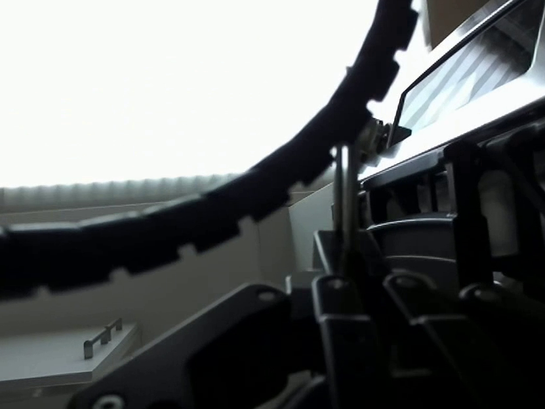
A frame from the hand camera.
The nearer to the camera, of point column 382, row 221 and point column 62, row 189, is point column 382, row 221.
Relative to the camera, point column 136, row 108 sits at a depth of 1.68 m.
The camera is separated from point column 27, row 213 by 1.51 m.
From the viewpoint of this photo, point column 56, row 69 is 1.64 m away.
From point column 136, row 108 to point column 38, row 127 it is 0.33 m.
